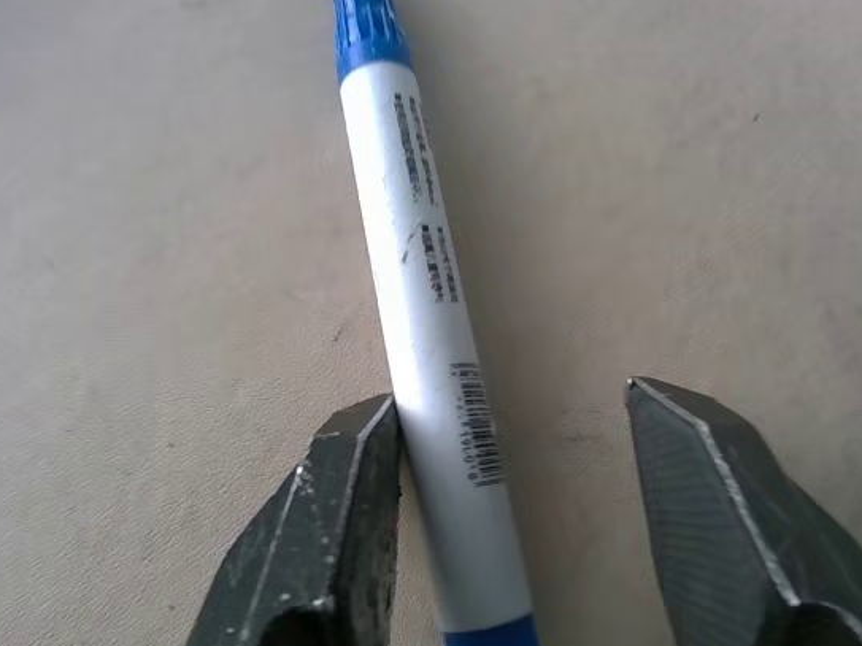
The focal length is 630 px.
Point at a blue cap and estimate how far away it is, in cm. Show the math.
Location: (370, 35)
Edge pixels: (336, 38), (403, 37)
Apparent span = √((403 − 336)² + (38 − 37)²) = 67 px
Actual span ≈ 1.3 cm
Depth = focal length × actual span / apparent span = 630 × 1.3 / 67 = 12.2 cm
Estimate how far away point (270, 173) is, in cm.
11.8
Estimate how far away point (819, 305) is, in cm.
11.1
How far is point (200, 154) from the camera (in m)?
0.121
